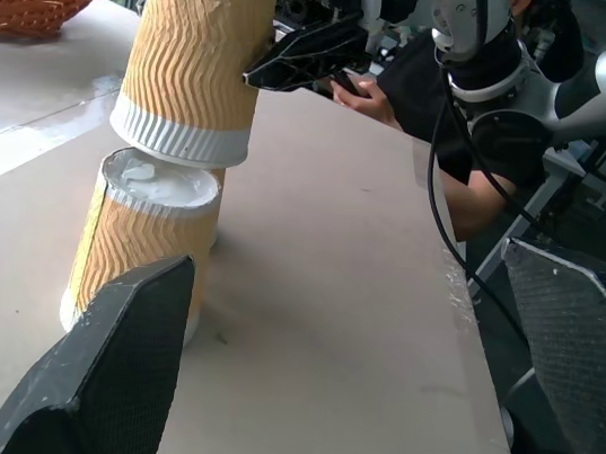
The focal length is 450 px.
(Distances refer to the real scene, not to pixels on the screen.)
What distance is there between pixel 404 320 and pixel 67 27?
1.688 feet

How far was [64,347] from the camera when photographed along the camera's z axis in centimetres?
6.3

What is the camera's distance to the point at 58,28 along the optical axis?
0.496 m

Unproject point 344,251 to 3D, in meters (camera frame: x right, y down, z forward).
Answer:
(0.034, 0.020, 0.365)

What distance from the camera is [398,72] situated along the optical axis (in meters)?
0.975

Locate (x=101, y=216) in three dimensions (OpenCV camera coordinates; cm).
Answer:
(-8.4, -0.4, 18.6)

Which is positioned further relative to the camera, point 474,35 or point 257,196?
point 257,196

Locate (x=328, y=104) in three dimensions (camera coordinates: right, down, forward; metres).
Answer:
(0.044, -0.205, 0.750)

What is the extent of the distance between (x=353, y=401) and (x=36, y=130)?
304 millimetres

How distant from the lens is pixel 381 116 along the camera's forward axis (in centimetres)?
87.1

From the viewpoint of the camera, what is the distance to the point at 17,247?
0.240 meters

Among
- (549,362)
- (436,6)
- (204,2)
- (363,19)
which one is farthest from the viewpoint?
(436,6)

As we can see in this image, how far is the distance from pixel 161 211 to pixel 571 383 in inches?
6.07

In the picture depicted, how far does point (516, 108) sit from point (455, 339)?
19.9cm

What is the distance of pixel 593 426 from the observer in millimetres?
69

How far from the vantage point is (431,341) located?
1.000 ft

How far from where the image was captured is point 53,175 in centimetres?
30.5

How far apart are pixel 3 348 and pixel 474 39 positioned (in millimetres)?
350

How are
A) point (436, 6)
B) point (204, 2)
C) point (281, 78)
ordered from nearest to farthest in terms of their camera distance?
1. point (204, 2)
2. point (281, 78)
3. point (436, 6)

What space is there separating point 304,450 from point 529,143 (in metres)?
0.316

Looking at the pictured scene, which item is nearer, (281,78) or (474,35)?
(281,78)

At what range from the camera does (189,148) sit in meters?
0.206

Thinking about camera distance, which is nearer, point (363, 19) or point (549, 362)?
point (549, 362)
